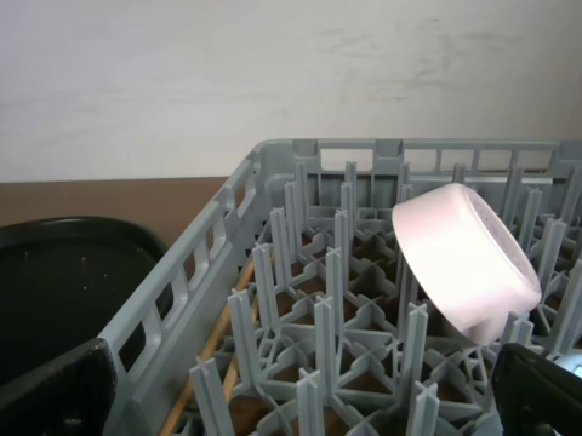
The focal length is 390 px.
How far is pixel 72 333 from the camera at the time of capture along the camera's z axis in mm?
352

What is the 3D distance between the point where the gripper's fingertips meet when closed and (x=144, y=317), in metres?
0.170

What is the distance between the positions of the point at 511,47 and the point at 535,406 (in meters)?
0.586

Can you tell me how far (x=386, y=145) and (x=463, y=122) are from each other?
0.201 metres

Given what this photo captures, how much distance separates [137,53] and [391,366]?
0.543 m

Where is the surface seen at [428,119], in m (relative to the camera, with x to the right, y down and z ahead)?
(0.207, -0.148, 0.584)

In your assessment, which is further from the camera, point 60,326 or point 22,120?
point 22,120

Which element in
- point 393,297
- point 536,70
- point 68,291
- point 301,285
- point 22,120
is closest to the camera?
point 393,297

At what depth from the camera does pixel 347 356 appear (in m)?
0.295

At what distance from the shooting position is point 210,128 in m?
0.620

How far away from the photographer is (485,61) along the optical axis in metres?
0.540

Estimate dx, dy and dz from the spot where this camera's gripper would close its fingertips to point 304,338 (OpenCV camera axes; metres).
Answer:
(0.010, 0.061, 0.215)

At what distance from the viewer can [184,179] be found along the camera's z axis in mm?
655

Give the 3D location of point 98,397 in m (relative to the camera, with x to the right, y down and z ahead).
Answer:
(-0.043, 0.041, 0.089)

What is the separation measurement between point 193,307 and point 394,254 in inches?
8.27

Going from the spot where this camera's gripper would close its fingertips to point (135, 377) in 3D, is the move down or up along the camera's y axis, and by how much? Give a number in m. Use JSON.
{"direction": "down", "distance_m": 0.057}

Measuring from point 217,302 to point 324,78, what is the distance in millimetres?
383

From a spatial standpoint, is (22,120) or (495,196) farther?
(22,120)

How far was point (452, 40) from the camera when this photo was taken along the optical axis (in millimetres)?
532

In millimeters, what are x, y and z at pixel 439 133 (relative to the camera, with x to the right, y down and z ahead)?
(227, -128, 593)

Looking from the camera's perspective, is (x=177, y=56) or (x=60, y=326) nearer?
(x=60, y=326)

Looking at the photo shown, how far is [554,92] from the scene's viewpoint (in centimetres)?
55.2

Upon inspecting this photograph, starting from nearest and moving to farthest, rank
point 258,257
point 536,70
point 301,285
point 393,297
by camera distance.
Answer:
point 258,257 → point 393,297 → point 301,285 → point 536,70

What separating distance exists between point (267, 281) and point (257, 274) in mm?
11

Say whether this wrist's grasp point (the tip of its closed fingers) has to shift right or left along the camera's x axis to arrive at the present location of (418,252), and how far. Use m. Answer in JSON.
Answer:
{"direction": "right", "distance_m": 0.082}

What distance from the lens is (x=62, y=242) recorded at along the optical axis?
48.9cm

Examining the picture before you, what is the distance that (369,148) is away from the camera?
18.34 inches
